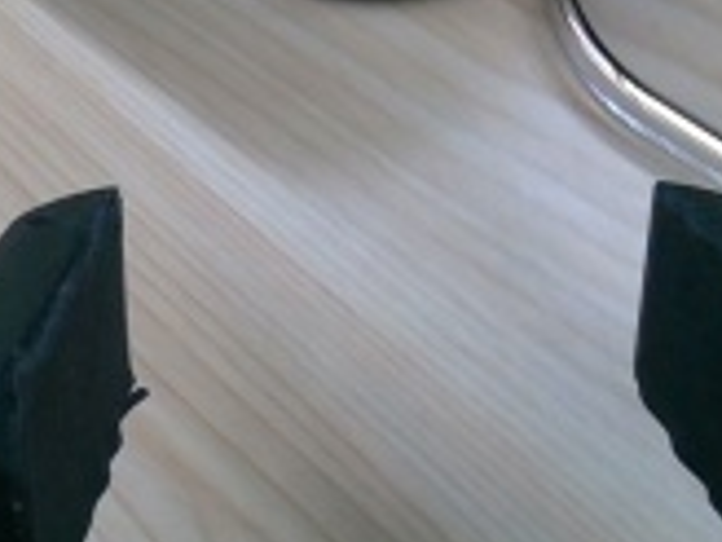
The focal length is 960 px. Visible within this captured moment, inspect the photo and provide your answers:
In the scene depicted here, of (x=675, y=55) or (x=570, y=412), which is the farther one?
(x=675, y=55)

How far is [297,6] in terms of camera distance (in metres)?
0.186

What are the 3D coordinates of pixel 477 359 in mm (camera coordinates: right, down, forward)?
(19, 14, 159)

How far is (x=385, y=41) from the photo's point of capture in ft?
0.600

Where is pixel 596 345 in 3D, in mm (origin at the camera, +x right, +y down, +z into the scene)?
(38, 12, 160)

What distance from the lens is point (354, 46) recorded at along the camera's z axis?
183 mm

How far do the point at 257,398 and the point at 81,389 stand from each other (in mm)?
78

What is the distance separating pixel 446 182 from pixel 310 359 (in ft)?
0.132

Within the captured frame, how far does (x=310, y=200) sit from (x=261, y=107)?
0.071 feet

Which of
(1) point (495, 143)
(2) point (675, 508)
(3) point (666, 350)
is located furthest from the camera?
(1) point (495, 143)

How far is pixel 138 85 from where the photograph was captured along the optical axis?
17.9cm

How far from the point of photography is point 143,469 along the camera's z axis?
152mm

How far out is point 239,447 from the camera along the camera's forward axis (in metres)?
0.154

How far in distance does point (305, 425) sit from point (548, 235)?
0.053m

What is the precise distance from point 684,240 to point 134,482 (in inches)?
3.78

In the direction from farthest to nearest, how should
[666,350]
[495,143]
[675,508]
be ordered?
1. [495,143]
2. [675,508]
3. [666,350]

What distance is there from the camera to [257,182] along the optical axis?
171 mm

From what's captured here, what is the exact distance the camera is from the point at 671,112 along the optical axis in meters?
0.173

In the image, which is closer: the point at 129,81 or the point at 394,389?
the point at 394,389

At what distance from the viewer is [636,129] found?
175 millimetres

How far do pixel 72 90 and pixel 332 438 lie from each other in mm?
83

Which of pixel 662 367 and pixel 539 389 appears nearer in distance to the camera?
pixel 662 367

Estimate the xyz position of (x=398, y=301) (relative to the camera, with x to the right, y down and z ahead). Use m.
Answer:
(0.006, 0.005, 0.163)
